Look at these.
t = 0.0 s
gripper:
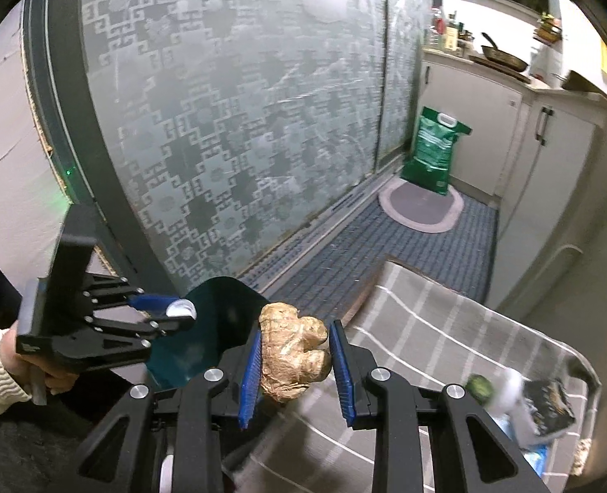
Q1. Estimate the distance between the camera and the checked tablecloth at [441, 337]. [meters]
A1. It's 0.177 meters away.

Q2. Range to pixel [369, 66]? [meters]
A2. About 0.649 meters from the camera.

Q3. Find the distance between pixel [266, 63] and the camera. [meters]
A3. It's about 0.392 meters away.

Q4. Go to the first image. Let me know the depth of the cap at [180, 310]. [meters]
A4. Estimated at 0.239 meters.

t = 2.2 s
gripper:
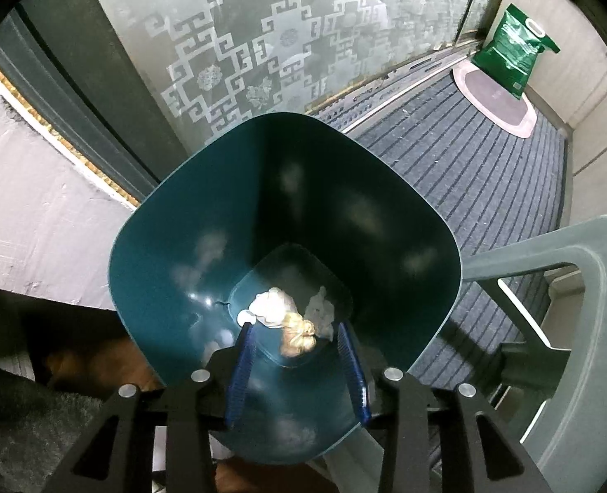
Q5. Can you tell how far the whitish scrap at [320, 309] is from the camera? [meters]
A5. Roughly 0.398 meters.

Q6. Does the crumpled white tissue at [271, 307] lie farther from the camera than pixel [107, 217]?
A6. Yes.

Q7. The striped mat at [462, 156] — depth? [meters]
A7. It's about 0.530 meters away.

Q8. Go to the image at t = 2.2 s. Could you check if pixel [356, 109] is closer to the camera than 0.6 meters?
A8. Yes.

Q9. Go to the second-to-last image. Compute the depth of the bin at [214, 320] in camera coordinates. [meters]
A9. Looks like 0.487 meters.

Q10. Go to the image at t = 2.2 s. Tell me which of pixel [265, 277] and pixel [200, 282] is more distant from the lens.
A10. pixel [265, 277]

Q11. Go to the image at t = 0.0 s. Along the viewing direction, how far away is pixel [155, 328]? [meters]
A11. Maybe 0.184 meters.

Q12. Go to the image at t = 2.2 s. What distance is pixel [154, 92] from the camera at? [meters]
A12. Somewhere near 0.168 meters.

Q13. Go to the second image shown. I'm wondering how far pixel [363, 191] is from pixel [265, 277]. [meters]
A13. Around 0.264 meters.

